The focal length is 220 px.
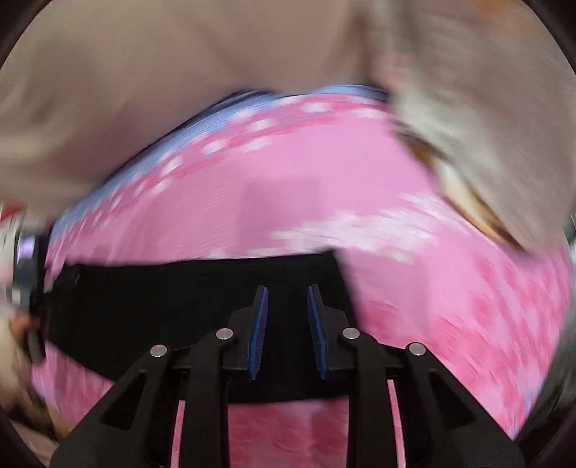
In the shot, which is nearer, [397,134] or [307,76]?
[397,134]

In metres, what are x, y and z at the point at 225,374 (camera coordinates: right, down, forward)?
(-0.021, 0.048, 0.063)

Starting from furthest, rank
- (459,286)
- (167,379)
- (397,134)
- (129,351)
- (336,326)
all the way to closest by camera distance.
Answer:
1. (397,134)
2. (129,351)
3. (459,286)
4. (336,326)
5. (167,379)

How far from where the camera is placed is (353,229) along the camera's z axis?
203 millimetres

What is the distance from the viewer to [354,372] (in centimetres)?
6.1

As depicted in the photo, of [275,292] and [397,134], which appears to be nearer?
[275,292]

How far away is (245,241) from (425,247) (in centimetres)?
17.8

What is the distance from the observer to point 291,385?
144 mm

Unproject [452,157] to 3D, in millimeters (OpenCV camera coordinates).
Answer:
(184, -85, 185)

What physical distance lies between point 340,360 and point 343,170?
0.218 meters

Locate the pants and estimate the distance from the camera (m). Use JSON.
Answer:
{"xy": [162, 299], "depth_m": 0.217}

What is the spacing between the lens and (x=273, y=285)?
7.64 inches

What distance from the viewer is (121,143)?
0.368 m

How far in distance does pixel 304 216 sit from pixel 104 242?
1.369 feet

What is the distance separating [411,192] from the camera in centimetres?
20.6

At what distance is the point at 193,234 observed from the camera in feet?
0.856

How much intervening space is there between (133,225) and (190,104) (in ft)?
0.864

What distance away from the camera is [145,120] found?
34.5 cm
